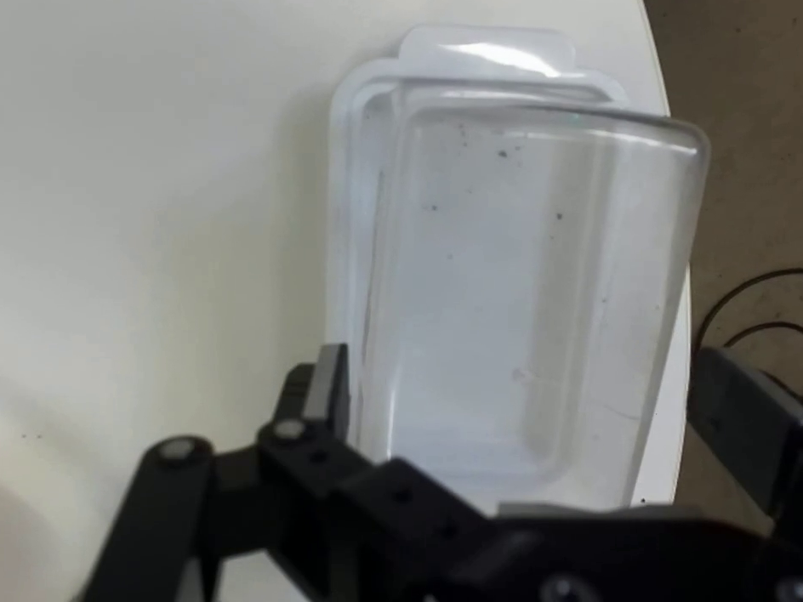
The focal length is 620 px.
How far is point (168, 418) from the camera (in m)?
0.26
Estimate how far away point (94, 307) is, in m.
0.25
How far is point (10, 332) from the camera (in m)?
0.25
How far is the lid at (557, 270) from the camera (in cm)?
23.1
